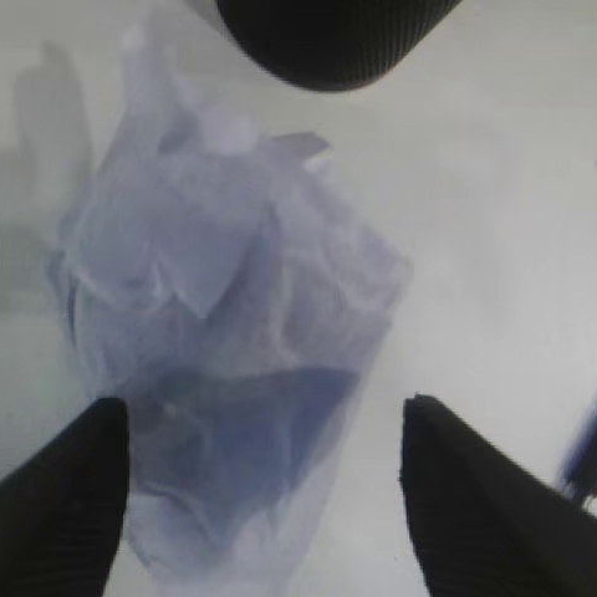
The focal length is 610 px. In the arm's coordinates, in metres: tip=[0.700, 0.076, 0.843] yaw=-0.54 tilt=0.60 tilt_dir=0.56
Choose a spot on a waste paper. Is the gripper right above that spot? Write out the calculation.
Waste paper: at (229, 337)
Where the gripper would land: (256, 435)
Gap right in the image ≈ -0.009 m
Gap up in the image ≈ 0.019 m
Image right, in the arm's axes = (cos(yaw), sin(yaw)) = (cos(-0.54), sin(-0.54)) = (0.858, -0.514)
Image up, in the arm's axes = (-sin(yaw), cos(yaw)) = (0.514, 0.858)
Move = gap right × image right + gap up × image up = -0.009 × (0.858, -0.514) + 0.019 × (0.514, 0.858) = (0.002, 0.021) m
Goal = tip + move = (0.700, 0.076) + (0.002, 0.021) = (0.702, 0.097) m
Distance to move = √(0.002² + 0.021²) = 0.021 m
Lined up (within 0.02 m)? 0.021 ≥ 0.02, so no
